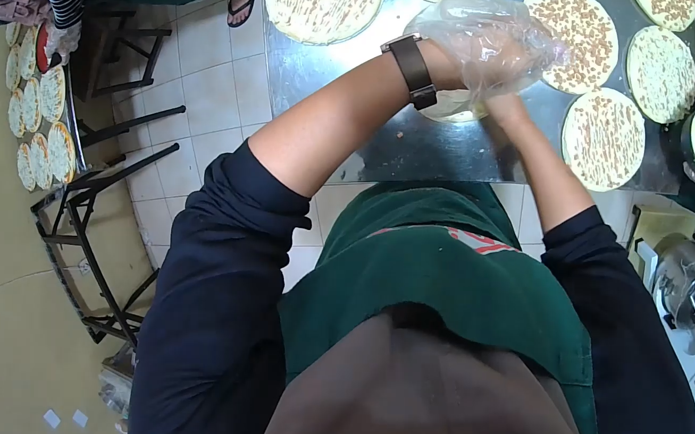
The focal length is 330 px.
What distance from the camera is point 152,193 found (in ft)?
5.280

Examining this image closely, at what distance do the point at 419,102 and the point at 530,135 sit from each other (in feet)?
0.707

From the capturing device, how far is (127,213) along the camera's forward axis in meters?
1.458

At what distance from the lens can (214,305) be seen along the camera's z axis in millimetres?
189

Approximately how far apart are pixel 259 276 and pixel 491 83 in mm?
199

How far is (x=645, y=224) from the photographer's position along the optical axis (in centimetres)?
108.8

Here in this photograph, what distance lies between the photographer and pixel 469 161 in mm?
550

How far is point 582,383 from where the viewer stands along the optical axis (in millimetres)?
141

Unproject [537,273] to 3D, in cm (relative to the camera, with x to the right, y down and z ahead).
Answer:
(15.3, 4.5, 22.9)

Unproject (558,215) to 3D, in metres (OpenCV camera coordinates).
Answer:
(0.247, -0.005, 0.328)

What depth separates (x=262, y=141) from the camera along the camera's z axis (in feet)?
0.781

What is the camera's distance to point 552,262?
327mm

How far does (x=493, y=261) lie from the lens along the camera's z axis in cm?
21.1

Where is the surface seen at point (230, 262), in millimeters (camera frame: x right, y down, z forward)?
(-79, 29, 208)
